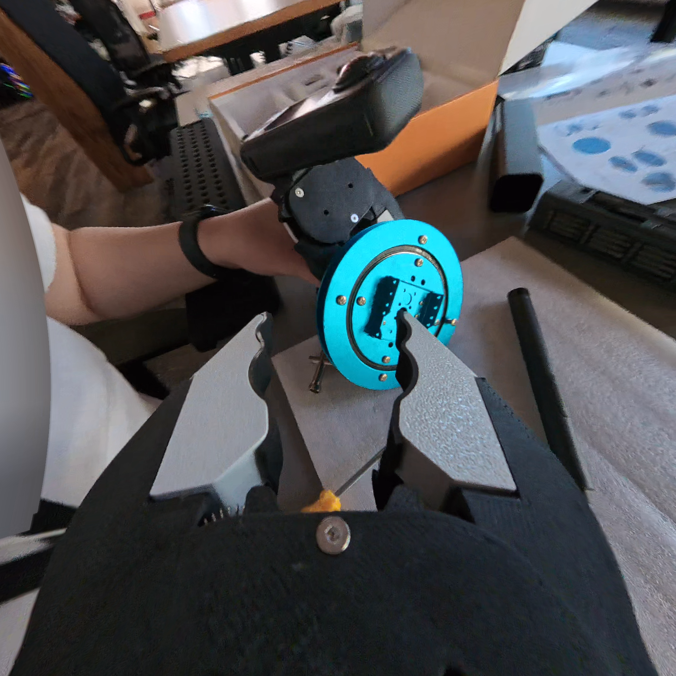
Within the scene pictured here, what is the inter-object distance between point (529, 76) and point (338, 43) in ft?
1.92

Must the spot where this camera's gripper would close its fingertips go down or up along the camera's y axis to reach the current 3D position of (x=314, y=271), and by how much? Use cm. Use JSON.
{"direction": "up", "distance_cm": 3.4}

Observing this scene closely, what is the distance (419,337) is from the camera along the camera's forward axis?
11.1 cm

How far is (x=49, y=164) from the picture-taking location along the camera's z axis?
2907 mm

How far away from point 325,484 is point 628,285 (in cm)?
30.7

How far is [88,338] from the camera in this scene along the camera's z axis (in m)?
0.46

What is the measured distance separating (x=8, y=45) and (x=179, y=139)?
2.08m

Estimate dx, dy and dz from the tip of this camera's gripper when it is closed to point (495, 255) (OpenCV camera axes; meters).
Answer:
(0.164, -0.072, 0.139)

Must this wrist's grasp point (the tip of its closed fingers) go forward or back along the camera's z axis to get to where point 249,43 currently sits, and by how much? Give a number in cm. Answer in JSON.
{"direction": "forward", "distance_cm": 87.6}

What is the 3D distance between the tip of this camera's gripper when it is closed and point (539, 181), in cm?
29.1

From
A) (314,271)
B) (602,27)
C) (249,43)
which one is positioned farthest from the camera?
(602,27)

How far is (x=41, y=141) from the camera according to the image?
11.169 ft

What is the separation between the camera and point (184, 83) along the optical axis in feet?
9.92

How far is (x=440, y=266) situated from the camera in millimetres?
198

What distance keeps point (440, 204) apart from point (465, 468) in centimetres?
36.4

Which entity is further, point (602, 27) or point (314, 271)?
point (602, 27)

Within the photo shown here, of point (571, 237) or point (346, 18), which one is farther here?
point (346, 18)

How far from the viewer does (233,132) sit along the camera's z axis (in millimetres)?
382

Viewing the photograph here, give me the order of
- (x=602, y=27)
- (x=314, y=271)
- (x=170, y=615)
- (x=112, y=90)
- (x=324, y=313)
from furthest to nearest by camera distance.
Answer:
(x=602, y=27) → (x=112, y=90) → (x=314, y=271) → (x=324, y=313) → (x=170, y=615)

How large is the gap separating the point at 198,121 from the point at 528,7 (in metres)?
0.60

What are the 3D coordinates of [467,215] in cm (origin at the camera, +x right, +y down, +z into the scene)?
(15.2, -14.5, 33.5)

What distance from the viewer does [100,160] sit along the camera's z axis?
2008mm

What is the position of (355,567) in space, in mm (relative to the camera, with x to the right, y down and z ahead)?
(3, 37, 46)

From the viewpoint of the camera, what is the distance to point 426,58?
401mm

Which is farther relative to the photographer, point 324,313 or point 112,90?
point 112,90

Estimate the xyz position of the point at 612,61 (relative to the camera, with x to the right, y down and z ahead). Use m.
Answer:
(0.446, -0.451, 0.462)

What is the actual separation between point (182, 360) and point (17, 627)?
3.715ft
